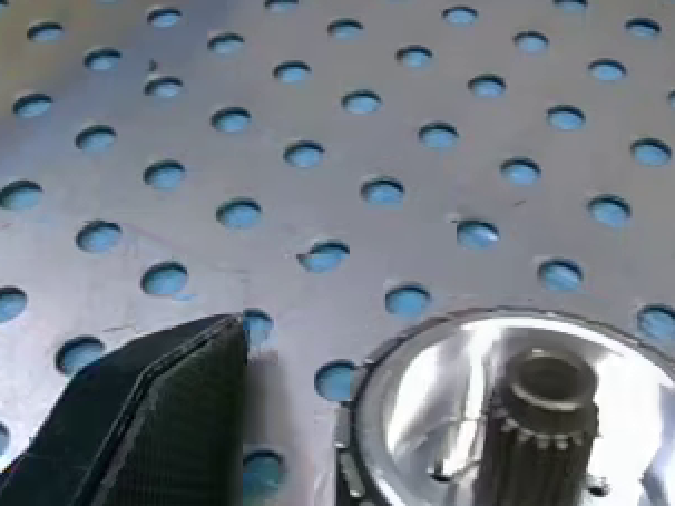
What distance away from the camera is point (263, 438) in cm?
10.4

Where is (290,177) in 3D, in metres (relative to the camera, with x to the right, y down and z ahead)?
(-0.007, -0.011, 0.133)

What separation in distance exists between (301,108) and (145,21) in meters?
0.039

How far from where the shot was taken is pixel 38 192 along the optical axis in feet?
0.443

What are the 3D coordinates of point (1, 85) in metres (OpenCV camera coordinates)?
(-0.056, -0.028, 0.153)

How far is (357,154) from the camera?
5.32 inches

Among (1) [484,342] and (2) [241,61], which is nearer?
(1) [484,342]

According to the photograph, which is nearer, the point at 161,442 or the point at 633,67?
the point at 161,442

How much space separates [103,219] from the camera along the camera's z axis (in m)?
0.130

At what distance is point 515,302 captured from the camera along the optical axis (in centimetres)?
11.4

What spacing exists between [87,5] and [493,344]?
0.385 ft

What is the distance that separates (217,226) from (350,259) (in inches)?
0.80

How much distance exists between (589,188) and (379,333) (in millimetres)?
40

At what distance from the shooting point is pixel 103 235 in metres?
0.129

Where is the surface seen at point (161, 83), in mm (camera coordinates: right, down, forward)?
(-29, -28, 153)

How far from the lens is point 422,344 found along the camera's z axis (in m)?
0.083

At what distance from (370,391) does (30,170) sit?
0.081 metres

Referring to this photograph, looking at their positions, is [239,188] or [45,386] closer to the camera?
[45,386]

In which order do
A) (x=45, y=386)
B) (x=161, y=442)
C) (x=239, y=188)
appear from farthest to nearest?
(x=239, y=188) → (x=45, y=386) → (x=161, y=442)

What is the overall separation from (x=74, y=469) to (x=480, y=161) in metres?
0.081

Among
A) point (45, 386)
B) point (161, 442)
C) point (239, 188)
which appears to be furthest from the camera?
point (239, 188)

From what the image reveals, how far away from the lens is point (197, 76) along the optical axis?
5.93 inches

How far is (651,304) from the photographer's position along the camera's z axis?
11.2 centimetres
